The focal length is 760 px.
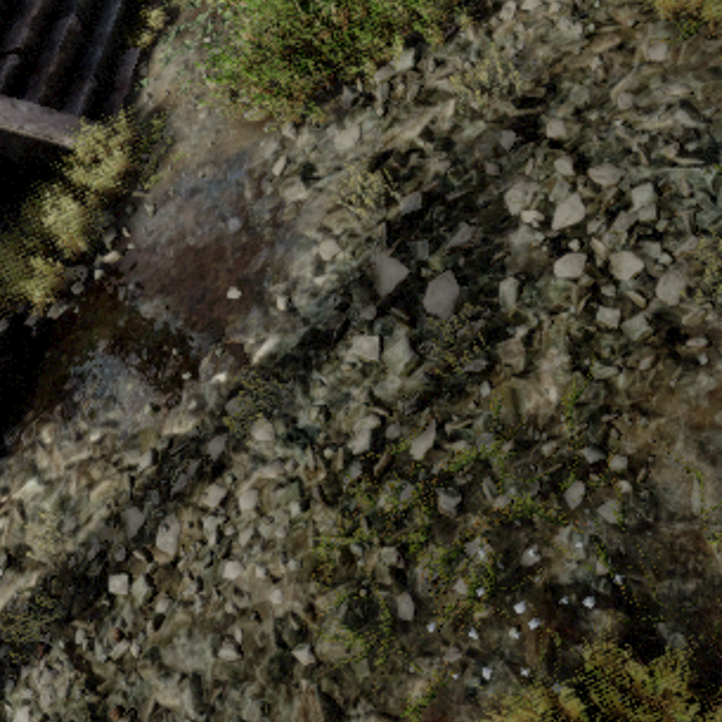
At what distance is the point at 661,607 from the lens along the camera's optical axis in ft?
9.88

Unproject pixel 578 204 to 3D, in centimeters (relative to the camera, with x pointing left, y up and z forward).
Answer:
(-117, 84, 392)

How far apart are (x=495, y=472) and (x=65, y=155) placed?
189 inches

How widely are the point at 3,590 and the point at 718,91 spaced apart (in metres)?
5.11

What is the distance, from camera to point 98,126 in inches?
250

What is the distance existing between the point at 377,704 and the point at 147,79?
5.53 meters

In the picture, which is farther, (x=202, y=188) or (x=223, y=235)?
(x=202, y=188)

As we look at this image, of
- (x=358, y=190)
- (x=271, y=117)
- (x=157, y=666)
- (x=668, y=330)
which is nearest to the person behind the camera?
(x=668, y=330)

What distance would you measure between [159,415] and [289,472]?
1.16 m

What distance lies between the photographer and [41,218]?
6366 mm

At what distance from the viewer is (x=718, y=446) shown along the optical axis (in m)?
3.12

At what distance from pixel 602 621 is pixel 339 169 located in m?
3.25

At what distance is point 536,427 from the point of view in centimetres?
357

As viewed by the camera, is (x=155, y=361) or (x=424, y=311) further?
(x=155, y=361)

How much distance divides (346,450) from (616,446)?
143 cm

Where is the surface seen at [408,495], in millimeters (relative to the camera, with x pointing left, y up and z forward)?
(-248, -654, 3763)

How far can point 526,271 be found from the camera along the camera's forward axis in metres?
3.95

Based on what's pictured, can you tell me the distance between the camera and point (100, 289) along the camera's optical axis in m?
5.82

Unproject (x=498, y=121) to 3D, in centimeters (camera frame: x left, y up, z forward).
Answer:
(-85, 147, 449)

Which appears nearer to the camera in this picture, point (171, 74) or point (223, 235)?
point (223, 235)

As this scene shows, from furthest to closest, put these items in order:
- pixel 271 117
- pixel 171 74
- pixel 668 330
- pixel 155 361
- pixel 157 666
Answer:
pixel 171 74 > pixel 271 117 > pixel 155 361 > pixel 157 666 > pixel 668 330

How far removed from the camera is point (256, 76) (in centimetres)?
537

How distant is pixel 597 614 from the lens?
3111mm
